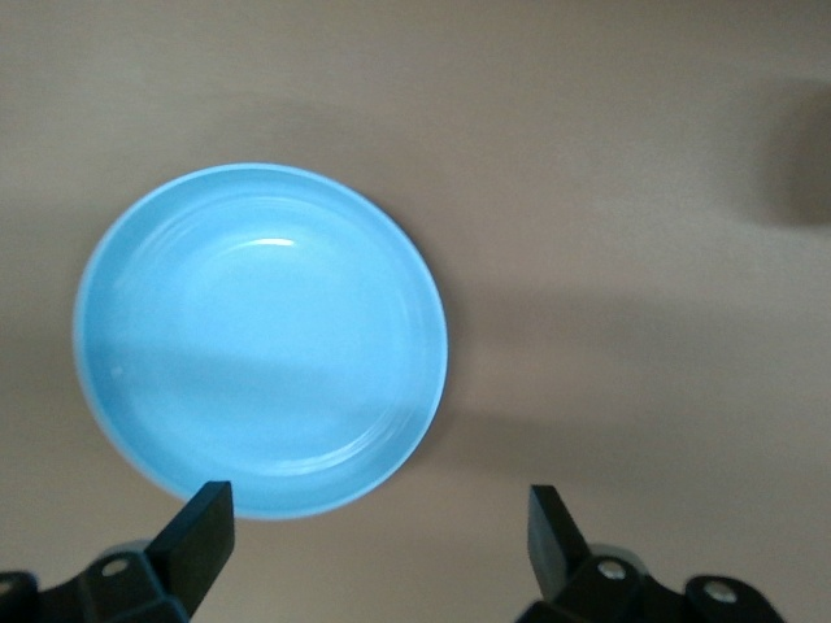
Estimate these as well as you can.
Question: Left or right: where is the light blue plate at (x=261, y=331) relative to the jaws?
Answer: left

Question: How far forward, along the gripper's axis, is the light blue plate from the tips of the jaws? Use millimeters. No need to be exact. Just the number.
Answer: 126

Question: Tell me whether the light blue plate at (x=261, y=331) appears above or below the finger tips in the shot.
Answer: above

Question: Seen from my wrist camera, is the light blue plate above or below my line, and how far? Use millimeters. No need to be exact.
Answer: up: 35

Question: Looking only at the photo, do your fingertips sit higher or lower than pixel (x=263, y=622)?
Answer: higher

